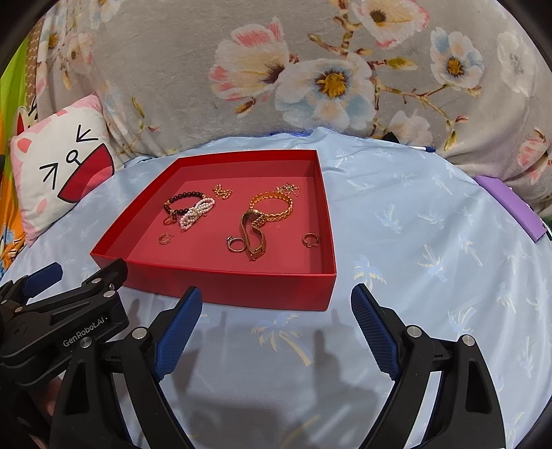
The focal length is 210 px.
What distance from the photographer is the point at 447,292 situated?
0.160m

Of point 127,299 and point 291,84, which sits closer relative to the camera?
point 127,299

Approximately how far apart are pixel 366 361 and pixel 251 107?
0.498 metres

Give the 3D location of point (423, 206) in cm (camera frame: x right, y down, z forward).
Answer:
(22.7, -4.0, 27.3)

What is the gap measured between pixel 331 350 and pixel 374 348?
7.4 centimetres

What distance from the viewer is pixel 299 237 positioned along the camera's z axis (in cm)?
23.9

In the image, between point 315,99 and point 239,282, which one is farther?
point 315,99

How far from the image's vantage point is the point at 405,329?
2.61 inches

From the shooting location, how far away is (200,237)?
0.817 feet

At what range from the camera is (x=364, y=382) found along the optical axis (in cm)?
11.5

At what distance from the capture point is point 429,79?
11.30 inches

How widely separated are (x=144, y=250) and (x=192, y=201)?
0.112 metres

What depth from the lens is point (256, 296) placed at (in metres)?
0.159

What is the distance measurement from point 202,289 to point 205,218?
0.450ft

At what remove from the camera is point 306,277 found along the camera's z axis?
13.8cm

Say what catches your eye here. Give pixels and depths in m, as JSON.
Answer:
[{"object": "satiny blue sheet", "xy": [414, 241], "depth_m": 0.221}]

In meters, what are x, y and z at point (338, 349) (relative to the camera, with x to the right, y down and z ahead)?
(0.046, 0.088, 0.139)

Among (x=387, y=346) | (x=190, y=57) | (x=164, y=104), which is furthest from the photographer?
(x=164, y=104)
